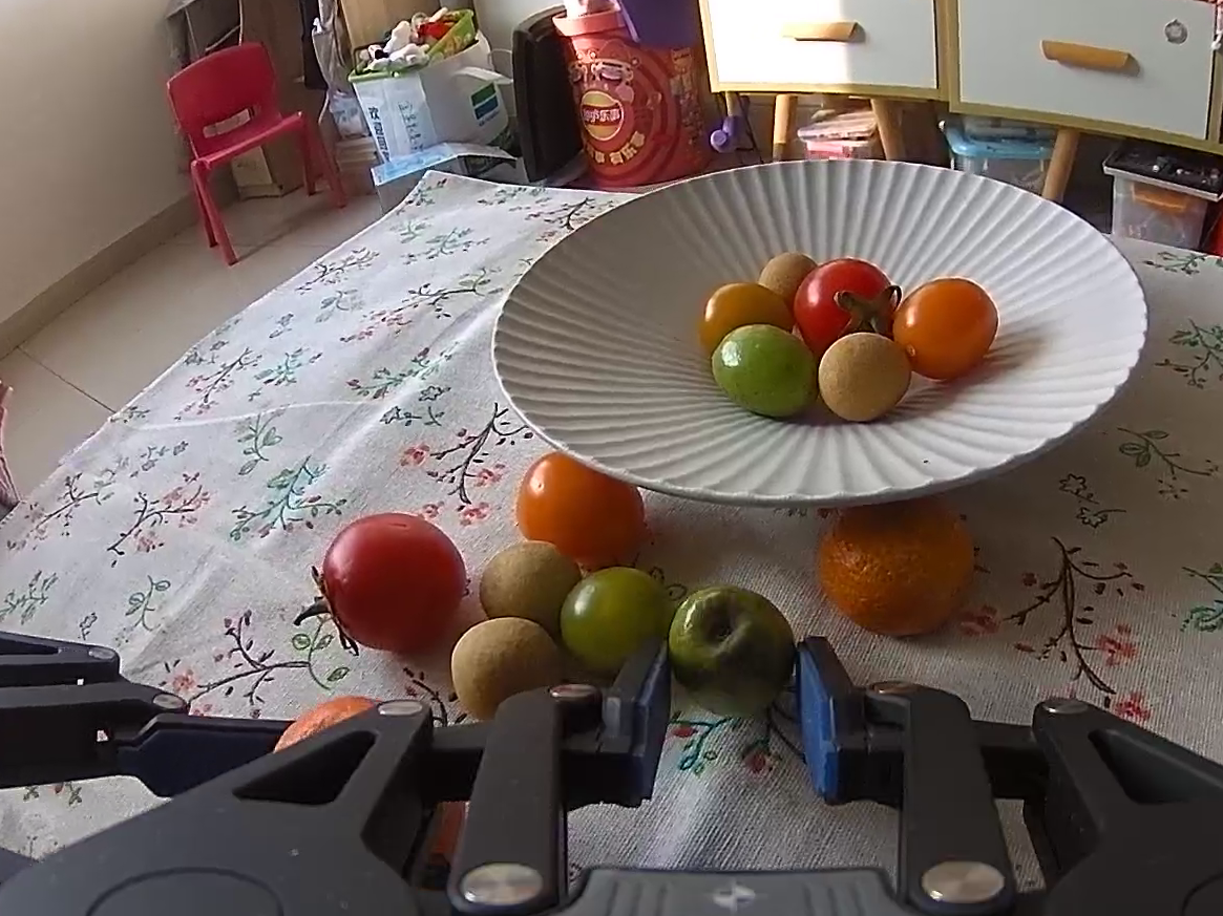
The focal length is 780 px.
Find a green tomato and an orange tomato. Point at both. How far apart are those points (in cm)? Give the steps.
Green tomato: pixel (615, 617), depth ≈ 17.6 cm
Orange tomato: pixel (581, 509), depth ≈ 20.3 cm
Offset across the image ≈ 2.7 cm
Depth offset = 20.3 - 17.6 = 2.7 cm
Distance = √(offset across the image² + depth offset²) = √(2.7² + 2.7²) = 3.8 cm
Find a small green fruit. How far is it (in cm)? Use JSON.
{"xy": [733, 650], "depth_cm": 13.2}
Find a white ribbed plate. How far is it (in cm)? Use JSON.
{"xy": [612, 391], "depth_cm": 23.7}
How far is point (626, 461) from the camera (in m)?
0.191
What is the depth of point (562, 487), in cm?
20.5
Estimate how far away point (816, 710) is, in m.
0.107
